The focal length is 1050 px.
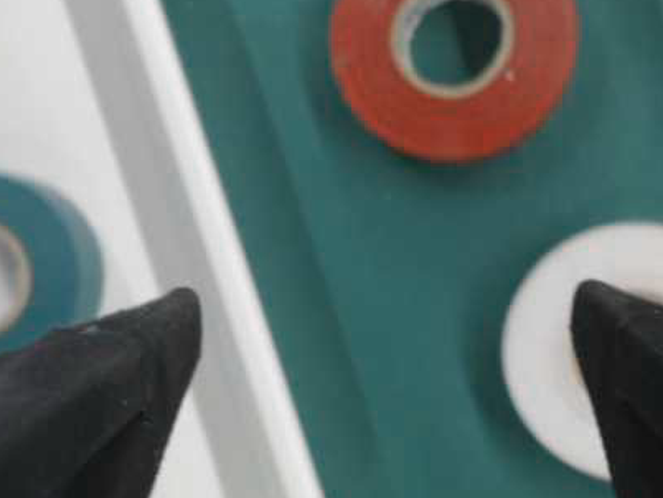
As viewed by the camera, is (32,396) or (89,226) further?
(89,226)

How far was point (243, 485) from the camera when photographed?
0.34 m

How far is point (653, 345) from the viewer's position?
127 mm

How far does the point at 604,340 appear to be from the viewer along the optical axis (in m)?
0.14

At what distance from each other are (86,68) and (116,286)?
0.240 feet

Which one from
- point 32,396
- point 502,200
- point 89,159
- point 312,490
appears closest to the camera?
point 32,396

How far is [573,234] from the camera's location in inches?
12.72

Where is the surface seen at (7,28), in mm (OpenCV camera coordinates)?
(-109, -74, 358)

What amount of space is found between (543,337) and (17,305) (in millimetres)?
163

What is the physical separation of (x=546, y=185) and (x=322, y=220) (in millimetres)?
72

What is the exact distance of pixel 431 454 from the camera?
33.1cm

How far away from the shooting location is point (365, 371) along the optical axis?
13.22 inches

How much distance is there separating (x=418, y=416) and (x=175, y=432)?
80mm

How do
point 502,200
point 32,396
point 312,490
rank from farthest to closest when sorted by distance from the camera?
point 502,200 > point 312,490 > point 32,396

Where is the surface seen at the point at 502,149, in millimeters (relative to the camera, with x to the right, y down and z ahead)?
(50, -29, 309)

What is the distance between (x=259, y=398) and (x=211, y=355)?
46 mm

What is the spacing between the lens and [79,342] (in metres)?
0.13

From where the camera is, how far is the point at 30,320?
333mm

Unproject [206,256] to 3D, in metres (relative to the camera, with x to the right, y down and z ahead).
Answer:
(-0.037, 0.002, 0.313)

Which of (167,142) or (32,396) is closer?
(32,396)

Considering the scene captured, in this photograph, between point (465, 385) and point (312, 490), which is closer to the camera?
point (312, 490)

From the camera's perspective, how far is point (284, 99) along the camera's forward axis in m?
0.34

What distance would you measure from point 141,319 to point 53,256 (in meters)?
0.20
